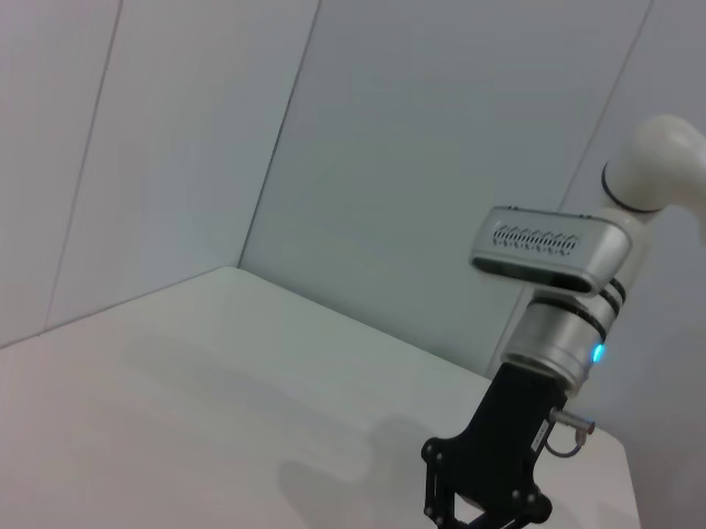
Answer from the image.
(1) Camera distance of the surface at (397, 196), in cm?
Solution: Looks like 89.9 cm.
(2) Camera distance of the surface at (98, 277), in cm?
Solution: Looks like 67.1 cm.
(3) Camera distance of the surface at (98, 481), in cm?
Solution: Looks like 47.8 cm.
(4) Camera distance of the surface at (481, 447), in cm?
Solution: Looks like 44.6 cm.
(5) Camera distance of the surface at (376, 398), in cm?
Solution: Looks like 74.4 cm.
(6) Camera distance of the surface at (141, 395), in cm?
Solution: Looks like 59.3 cm.
